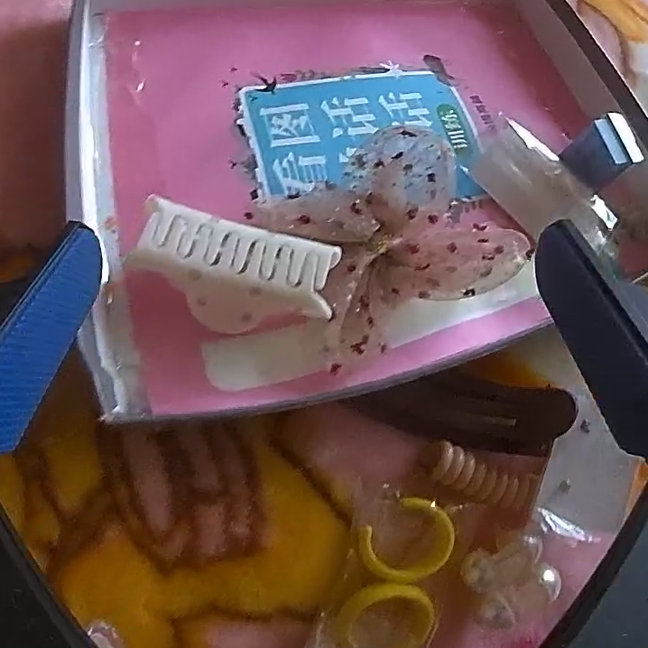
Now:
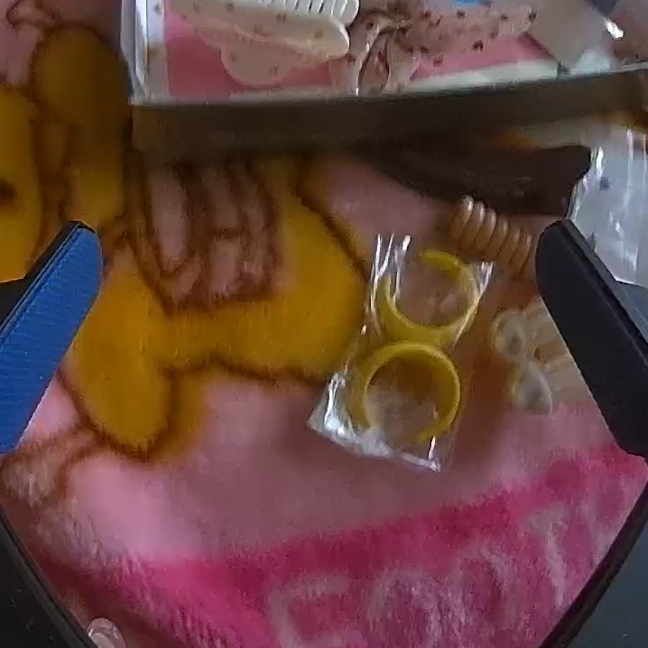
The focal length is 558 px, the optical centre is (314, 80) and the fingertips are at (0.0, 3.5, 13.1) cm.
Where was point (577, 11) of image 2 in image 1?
[572, 198]
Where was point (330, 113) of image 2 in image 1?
[311, 403]
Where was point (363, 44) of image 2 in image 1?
[344, 296]
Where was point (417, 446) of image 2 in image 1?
out of view
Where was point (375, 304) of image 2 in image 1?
[357, 549]
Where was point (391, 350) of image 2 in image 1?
[373, 595]
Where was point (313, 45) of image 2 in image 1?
[291, 313]
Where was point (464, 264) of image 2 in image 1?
[442, 508]
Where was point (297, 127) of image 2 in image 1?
[275, 409]
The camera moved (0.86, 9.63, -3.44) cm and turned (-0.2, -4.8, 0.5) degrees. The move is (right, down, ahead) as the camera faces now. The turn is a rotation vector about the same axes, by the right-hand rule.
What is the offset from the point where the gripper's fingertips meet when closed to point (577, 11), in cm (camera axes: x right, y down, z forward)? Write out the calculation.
Match in image 1: (572, 198)
Lens distortion: too large to triangulate
Depth by eye ≈ 28.3 cm
Right of the camera ≈ 14.5 cm
Down from the camera ≈ -3.8 cm
Offset = (right, down, depth) − fingertips = (14.5, -3.8, 28.3) − (0.0, 3.5, 13.1) = (14.5, -7.3, 15.2) cm
Would closing now pinch that exact spot? no
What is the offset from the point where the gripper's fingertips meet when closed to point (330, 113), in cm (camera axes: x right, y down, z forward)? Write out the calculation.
Match in image 1: (311, 403)
Lens distortion: too large to triangulate
Depth by eye ≈ 19.9 cm
Right of the camera = (x − centre x) × depth / focal length = (330 − 314) × 19.9 / 558 = 0.6 cm
Down from the camera = (y − centre y) × depth / focal length = (113 − 80) × 19.9 / 558 = 1.2 cm
Offset = (right, down, depth) − fingertips = (0.6, 1.2, 19.9) − (0.0, 3.5, 13.1) = (0.6, -2.3, 6.8) cm
Would closing now pinch that exact spot? no
